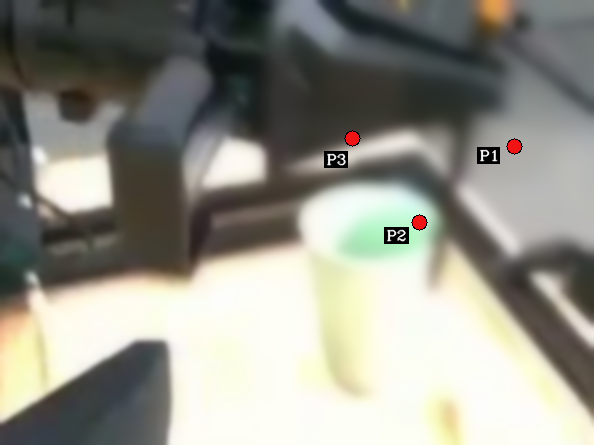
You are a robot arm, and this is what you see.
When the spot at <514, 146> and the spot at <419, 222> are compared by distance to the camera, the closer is the spot at <419, 222>.
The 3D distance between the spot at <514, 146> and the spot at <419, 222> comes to 214.5 cm.
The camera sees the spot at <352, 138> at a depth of 28.4 cm.
